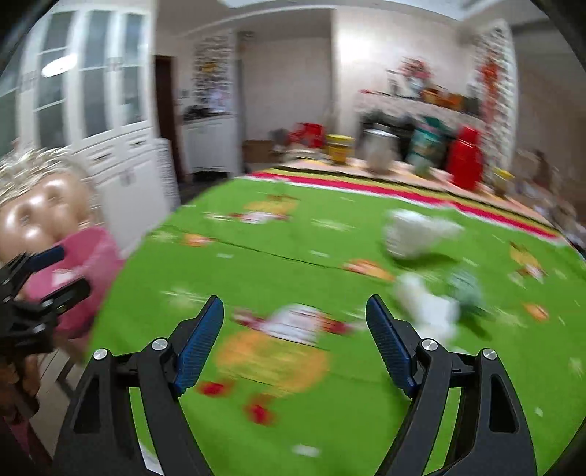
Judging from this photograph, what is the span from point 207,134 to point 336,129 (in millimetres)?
1858

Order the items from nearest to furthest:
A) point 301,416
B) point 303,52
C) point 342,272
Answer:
point 301,416
point 342,272
point 303,52

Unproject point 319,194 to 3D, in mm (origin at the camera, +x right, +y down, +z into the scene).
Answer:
(60, -115, 543)

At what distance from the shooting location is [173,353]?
68 millimetres

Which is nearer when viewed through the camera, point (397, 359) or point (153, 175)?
point (397, 359)

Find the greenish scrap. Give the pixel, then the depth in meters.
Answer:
(467, 289), 0.218 meters

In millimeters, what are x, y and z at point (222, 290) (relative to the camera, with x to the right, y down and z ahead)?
(-94, 62, 278)

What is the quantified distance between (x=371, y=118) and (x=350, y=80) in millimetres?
640

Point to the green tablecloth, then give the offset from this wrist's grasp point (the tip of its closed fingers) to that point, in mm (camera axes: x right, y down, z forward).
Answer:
[293, 421], offset (-2, 111, 13)

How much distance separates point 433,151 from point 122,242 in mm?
2019

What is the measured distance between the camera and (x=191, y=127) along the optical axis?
2840mm

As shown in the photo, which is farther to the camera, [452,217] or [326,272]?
[452,217]

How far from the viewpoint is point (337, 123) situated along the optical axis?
2.452 metres

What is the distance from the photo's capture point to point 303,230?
40.3cm

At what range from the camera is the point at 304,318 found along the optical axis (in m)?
0.241

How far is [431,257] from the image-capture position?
1.066 ft

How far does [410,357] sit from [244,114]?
4540 millimetres

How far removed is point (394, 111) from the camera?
1951 mm

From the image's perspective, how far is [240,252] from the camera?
1.136ft
